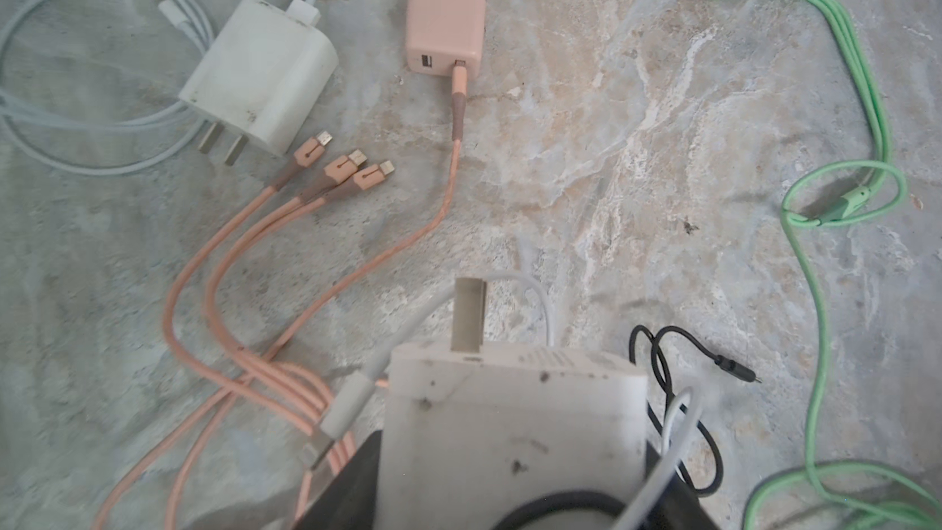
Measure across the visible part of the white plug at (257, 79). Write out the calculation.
Real span ≈ 7.5 cm
Opposite edges: (229, 128), (304, 1)
Apparent span = √((304 - 229)² + (128 - 1)²) = 147 px
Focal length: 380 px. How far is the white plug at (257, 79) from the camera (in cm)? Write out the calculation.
Distance = focal length · real span / apparent span = 380 · 7.5 / 147 = 19.4 cm
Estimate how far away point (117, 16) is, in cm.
19.9
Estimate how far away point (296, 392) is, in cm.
17.3
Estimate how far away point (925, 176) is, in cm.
26.7
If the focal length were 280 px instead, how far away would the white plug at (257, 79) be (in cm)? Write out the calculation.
Distance = focal length · real span / apparent span = 280 · 7.5 / 147 = 14.3 cm
